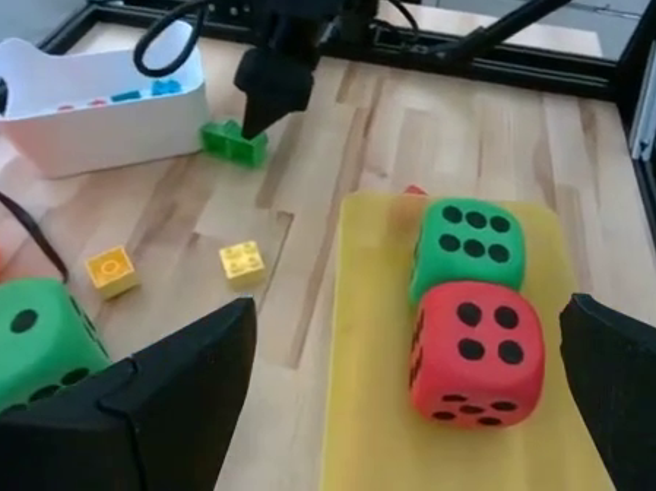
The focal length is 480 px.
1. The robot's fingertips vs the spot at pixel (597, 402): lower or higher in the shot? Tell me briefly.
In the shot, the robot's fingertips appear higher than the spot at pixel (597, 402).
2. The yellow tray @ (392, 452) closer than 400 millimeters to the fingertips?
Yes
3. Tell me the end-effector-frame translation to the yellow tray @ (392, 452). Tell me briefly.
Go 11 millimeters right, 210 millimeters down and 170 millimeters forward.
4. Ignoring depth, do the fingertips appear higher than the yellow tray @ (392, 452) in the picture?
Yes.
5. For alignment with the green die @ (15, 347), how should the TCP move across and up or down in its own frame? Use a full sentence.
To face the green die @ (15, 347) head-on, the hand should translate 223 millimeters left and 108 millimeters down.
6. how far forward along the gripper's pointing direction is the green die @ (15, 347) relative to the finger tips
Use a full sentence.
The forward offset of the green die @ (15, 347) from the gripper's fingertips along the approach axis is 148 millimeters.
